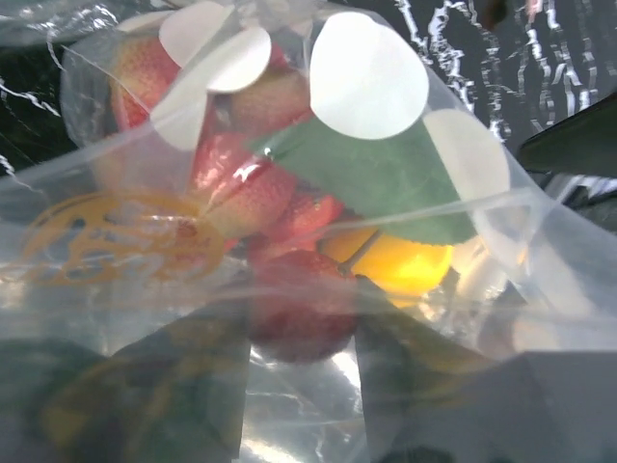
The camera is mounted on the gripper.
From where this photo was taken, how far away is point (448, 75)? [centimeters]

Approximately 29.0 centimeters.

Please report how much more distance separates the camera from point (425, 66) than from point (137, 120). [centimeters]

About 12.2 centimeters.

Along the viewing direction, how far away is point (64, 198)? [centimeters]

About 18.0 centimeters from the camera.

depth of point (101, 319)
[centimeters]

20.2 centimeters.

Which is at a greater distance from the camera, point (78, 301) or point (152, 106)?

Probably point (78, 301).

What distance is there between point (78, 301) and point (64, 198)? [centimeters]

5.5 centimeters or so.

